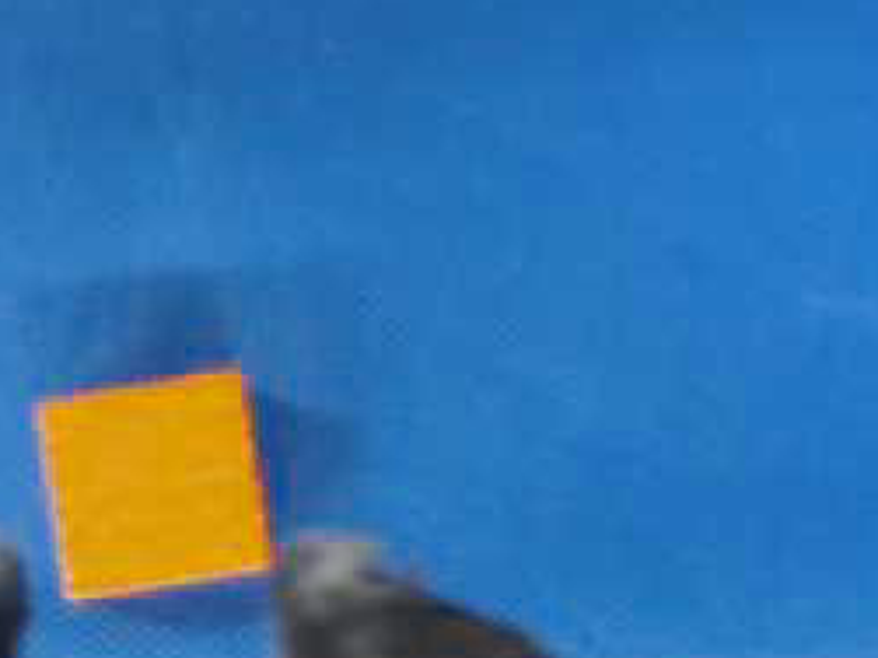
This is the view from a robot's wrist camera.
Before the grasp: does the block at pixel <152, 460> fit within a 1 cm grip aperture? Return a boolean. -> False
